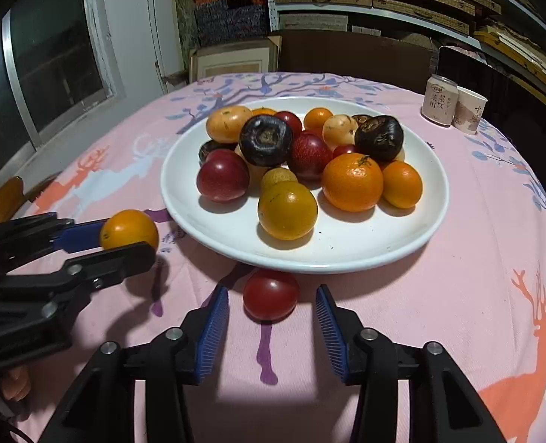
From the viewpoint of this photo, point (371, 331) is 2.9 in away.
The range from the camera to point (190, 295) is 5.5 in.
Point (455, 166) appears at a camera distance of 8.8 in.
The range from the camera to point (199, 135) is 9.0 in.
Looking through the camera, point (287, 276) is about 4.8 in away.
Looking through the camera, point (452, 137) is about 11.2 in away.
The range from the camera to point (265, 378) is 4.0 in.
